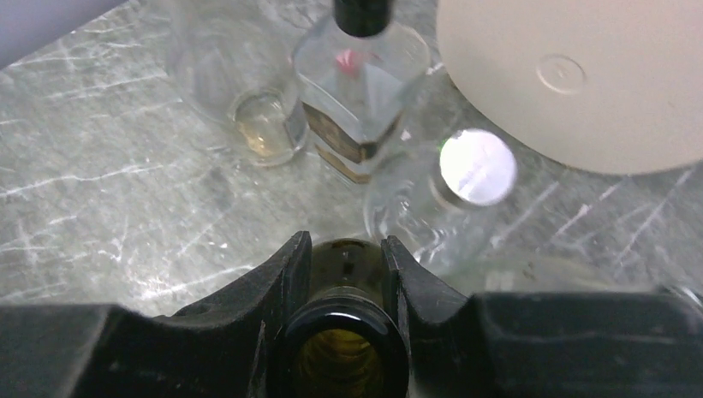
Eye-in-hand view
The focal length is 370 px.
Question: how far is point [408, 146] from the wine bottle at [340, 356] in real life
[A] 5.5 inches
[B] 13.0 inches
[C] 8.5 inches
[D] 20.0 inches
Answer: [B] 13.0 inches

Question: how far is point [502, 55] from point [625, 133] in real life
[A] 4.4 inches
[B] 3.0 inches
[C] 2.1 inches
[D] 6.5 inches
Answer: [A] 4.4 inches

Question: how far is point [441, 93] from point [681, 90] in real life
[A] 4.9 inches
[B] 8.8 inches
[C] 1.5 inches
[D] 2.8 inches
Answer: [B] 8.8 inches

